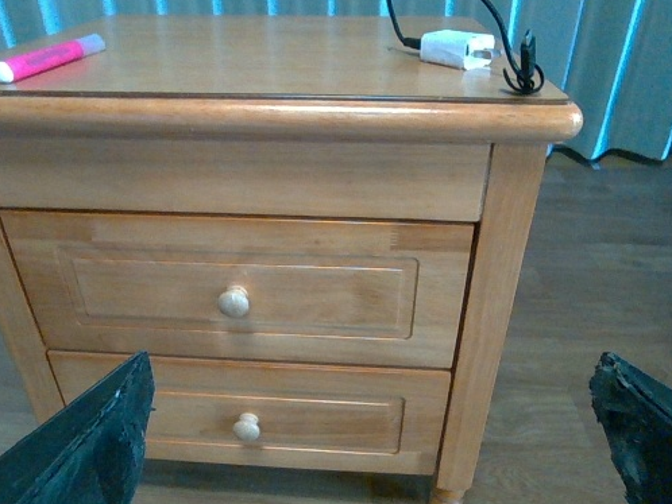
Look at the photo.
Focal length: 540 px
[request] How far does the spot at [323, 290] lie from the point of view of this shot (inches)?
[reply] About 17.1 inches from the camera.
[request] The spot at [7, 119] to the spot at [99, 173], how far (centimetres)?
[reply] That's roughly 6.8 centimetres.
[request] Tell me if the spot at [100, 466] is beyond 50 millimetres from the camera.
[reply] yes
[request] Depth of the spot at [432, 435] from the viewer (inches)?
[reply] Its depth is about 20.6 inches.
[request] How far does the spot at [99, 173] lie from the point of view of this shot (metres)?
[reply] Somewhere near 0.388 metres.
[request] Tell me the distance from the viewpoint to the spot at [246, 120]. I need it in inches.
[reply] Somewhere near 13.8 inches.
